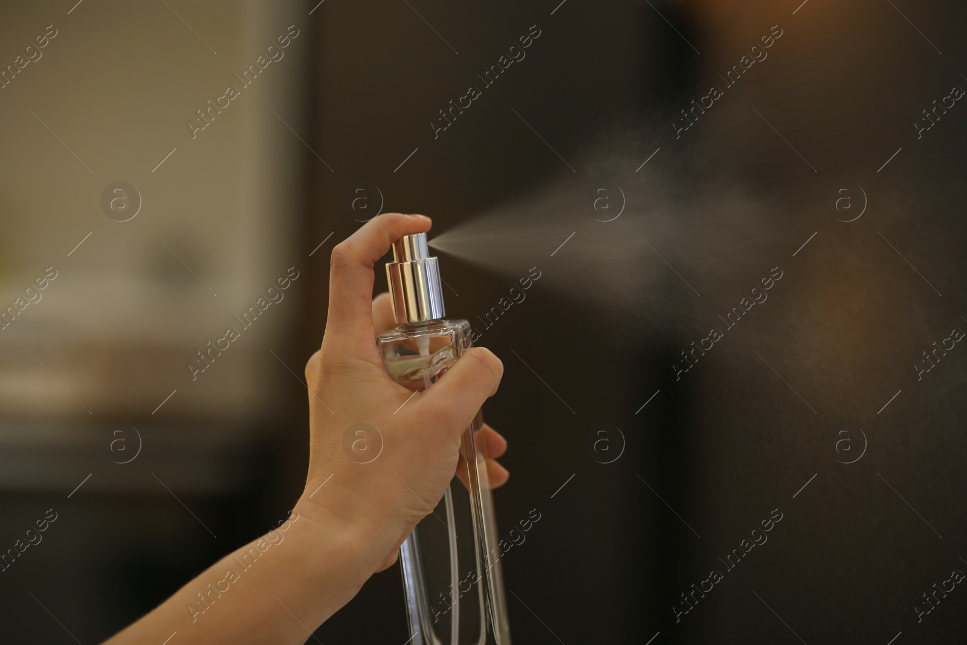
Q1. The point at <609, 347> is how far from the metallic bottle cap at <414, 280>?
a: 18.8 centimetres
b: 10.0 centimetres
A1. b

Q2. Tell me the distance between the camera and the metallic bottle cap.
a: 16.3 centimetres
b: 27.1 centimetres
A2. b

Q3. need distance the point at <35, 129> to the point at <503, 136>
a: 35.7 centimetres
b: 21.8 centimetres
A3. b

Q4. I want to know how far the point at <503, 136> is from the camera.
a: 33.1 centimetres
b: 63.5 centimetres
A4. a

